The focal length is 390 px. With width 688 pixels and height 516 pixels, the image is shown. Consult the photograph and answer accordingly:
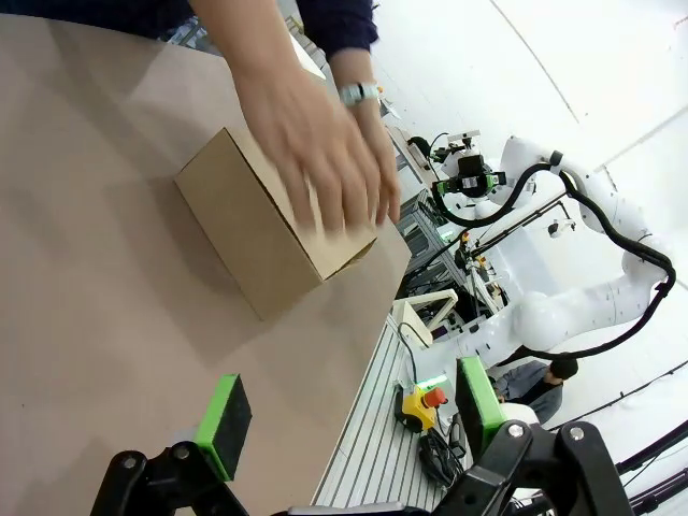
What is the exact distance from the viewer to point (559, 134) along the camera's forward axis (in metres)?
3.50

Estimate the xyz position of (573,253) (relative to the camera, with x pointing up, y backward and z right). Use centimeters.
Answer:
(8.5, -267.5, 176.6)

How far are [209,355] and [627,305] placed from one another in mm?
783

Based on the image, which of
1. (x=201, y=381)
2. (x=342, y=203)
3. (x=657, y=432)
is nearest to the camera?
(x=201, y=381)

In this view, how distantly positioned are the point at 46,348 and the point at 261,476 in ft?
0.63

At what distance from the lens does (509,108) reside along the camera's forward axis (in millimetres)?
3590

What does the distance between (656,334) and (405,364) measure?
106.39 inches

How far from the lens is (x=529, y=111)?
3.54 metres

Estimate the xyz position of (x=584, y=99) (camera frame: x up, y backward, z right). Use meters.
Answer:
(1.718, -3.286, 2.490)

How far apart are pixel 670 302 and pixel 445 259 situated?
2051 mm

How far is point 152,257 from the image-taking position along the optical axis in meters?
0.31

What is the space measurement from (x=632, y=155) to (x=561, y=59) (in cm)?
124.8

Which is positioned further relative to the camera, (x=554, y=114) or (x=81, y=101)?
(x=554, y=114)

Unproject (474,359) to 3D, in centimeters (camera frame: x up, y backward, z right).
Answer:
(-3.8, -14.8, 5.2)

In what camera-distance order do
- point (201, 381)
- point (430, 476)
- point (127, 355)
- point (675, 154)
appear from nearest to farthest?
point (127, 355), point (201, 381), point (430, 476), point (675, 154)

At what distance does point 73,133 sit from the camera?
283 mm

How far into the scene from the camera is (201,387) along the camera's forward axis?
285mm

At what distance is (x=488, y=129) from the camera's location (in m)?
3.72

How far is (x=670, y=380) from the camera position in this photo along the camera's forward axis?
2015 mm

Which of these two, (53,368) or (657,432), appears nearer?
(53,368)

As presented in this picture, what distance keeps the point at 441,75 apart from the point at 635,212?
11.731ft

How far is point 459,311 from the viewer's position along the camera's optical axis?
2.78 metres

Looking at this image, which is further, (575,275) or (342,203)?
(575,275)
